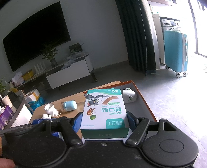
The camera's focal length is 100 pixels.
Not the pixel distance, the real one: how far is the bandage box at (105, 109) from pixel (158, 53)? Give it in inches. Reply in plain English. The bandage box at (105, 109) and pixel (158, 53) sit about 54.2 inches from each other.
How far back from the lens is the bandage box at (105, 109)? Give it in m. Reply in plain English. The camera sees the bandage box at (105, 109) at a depth of 0.131 meters.
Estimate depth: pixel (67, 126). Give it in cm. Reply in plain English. Looking through the camera, pixel (67, 126) is about 7.7 centimeters away.
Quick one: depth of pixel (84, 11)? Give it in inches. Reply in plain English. Pixel (84, 11) is at a depth of 44.3 inches.
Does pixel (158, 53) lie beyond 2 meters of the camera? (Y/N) N
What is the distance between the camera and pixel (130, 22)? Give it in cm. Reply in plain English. The distance between the lens and pixel (130, 22) is 100.5 centimeters.
